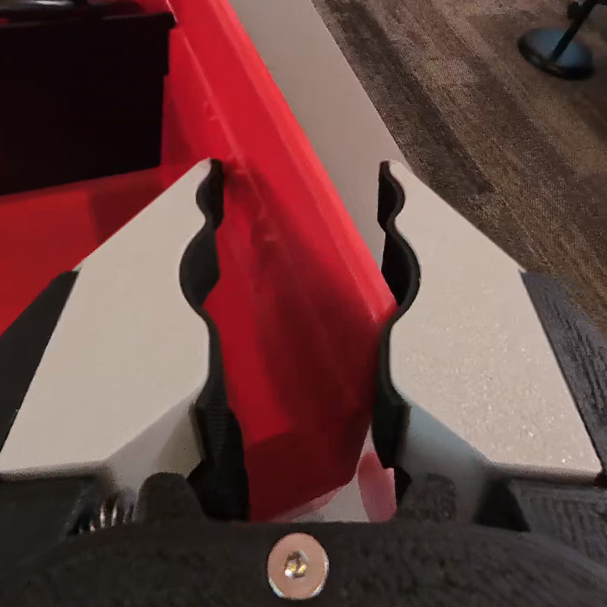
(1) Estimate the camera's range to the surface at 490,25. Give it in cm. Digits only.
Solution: 156.1
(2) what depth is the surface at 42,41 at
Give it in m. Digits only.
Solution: 0.152
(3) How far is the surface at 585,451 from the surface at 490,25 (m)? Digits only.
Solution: 1.864
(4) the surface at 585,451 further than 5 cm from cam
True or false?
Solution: True
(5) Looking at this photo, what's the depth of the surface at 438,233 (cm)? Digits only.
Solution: 10.3
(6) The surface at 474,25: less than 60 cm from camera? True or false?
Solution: False
